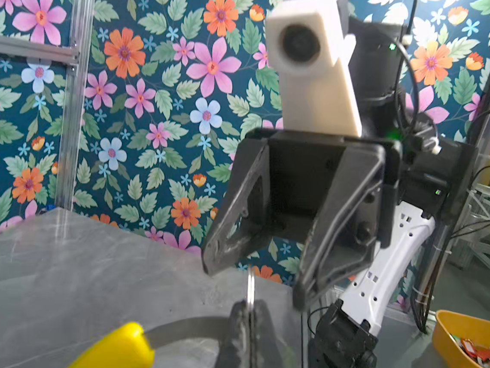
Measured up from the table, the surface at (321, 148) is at 16.2 inches.
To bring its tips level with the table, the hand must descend 14.5 inches.
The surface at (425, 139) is 16.8 inches above the table.
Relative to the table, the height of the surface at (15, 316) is 0.0 inches.
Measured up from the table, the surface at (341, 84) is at 17.7 inches.
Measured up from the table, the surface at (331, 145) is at 16.3 inches.
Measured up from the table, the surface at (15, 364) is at 0.0 inches.
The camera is 17.2 inches above the table.
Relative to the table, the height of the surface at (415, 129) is 17.1 inches.
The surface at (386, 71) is 18.5 inches above the table.
